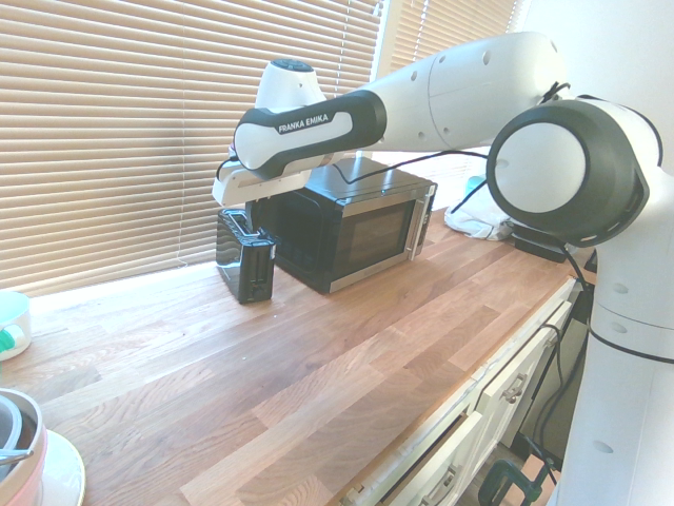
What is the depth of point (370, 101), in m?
0.46
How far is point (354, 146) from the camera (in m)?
0.49
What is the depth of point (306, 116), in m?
0.51
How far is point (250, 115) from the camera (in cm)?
57.0
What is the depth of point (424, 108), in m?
0.44
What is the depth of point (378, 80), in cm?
47.0
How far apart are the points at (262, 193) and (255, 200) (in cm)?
2.4
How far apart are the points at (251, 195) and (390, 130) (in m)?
0.37
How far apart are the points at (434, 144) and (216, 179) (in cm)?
40.5
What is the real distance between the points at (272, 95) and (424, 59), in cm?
27.4
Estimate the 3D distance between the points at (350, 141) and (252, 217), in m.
0.40
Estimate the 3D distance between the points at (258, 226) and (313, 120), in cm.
39.9
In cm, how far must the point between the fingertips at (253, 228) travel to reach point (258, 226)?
1.7
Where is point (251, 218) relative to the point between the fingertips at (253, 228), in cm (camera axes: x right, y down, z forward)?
0.2, -1.7, -3.1
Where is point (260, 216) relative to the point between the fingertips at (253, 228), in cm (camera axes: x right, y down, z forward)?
2.0, -2.2, -2.8
